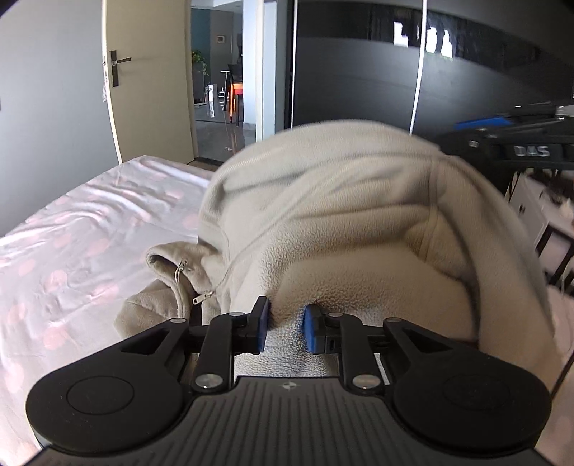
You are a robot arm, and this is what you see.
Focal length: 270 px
<question>What's the camera's distance to the point at 438,93?</question>
<answer>1154 millimetres</answer>
<question>Let me know the depth of the bed at 72,244.</question>
<answer>580 millimetres</answer>
<question>Quick one: depth of the point at 272,21?</question>
<answer>1243 millimetres</answer>
<question>Measure how far the point at 438,93 and the bed at 72,244 are from each other.</question>
<answer>1757 millimetres</answer>
<question>is the point at 62,164 closer than 2000 millimetres to the camera</question>
<answer>yes</answer>
<question>1900 millimetres — is the point at 147,169 closer than that to the camera?</question>
<answer>yes</answer>
<question>How far back from the point at 76,347 is the point at 150,142 along the optical axis?</question>
<answer>1266 millimetres</answer>
